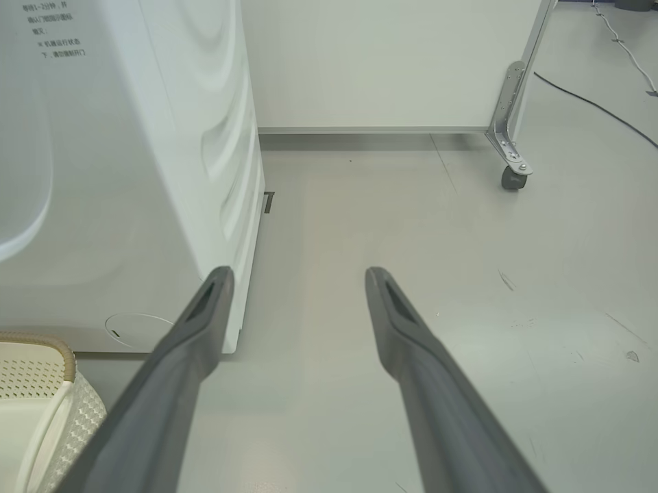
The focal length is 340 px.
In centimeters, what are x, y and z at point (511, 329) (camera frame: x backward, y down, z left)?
(-57.0, 13.1, -28.8)

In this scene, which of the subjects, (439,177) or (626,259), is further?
(439,177)

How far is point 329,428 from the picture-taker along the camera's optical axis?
43.4cm

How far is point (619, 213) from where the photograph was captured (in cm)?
79.8

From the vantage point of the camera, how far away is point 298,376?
0.487 metres

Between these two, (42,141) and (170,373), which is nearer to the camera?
(170,373)

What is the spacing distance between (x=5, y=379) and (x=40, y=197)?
0.306m

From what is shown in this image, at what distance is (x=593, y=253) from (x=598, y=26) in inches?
77.49

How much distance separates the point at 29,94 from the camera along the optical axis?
8.76 inches

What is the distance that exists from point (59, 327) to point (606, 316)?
83.6 cm

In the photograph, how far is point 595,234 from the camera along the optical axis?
0.747 meters

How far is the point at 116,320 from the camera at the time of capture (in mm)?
396

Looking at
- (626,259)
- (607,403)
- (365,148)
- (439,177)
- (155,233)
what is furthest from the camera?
(365,148)

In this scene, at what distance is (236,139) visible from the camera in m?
0.535

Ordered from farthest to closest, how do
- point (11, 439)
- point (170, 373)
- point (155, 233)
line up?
1. point (11, 439)
2. point (155, 233)
3. point (170, 373)

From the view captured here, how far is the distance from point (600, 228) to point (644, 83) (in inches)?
40.83

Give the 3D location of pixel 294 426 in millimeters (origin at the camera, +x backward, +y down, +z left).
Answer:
(-432, 238, 47)

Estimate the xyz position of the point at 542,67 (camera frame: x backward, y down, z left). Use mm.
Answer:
(-1485, -716, -844)

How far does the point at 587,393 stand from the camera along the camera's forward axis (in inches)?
19.38

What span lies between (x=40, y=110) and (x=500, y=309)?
2.134 feet

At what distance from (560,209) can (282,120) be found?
0.666 m

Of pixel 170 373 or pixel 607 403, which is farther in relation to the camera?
pixel 607 403

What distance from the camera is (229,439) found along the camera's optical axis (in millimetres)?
413
